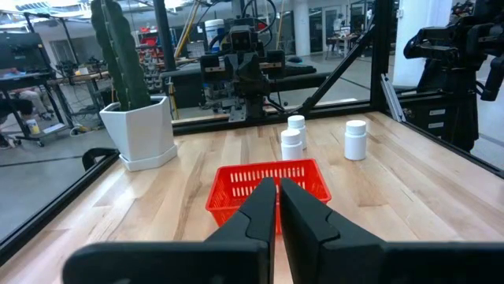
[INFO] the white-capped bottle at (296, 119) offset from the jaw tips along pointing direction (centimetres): 42.1
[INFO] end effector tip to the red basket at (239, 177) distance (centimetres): 30.0
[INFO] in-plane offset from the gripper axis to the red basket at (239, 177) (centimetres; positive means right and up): -3.5, -13.3
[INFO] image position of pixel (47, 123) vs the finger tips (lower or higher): higher
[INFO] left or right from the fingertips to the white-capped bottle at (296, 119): right
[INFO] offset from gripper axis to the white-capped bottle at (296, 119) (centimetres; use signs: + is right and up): 7.6, -7.7
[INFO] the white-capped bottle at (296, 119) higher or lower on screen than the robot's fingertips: higher
